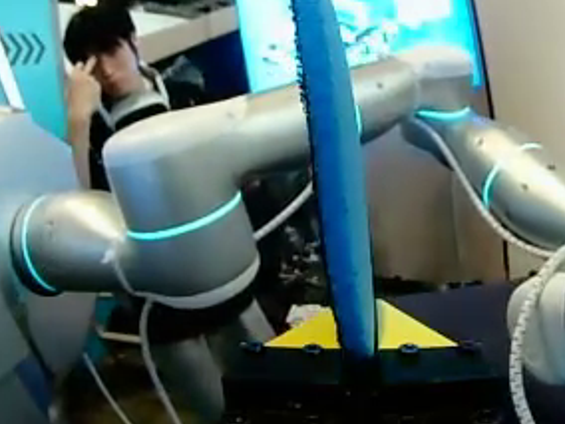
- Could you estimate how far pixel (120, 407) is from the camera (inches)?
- Somewhere near 77.1 in.
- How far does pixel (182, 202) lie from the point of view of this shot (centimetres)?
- That's 36.5 cm.
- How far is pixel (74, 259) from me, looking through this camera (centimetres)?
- Somewhere near 41.4 cm.
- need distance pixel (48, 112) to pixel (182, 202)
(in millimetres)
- They're about 2342 mm apart.
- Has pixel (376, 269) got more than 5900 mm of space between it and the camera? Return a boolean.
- false
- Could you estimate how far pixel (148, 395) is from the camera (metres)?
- It's about 2.047 m away.
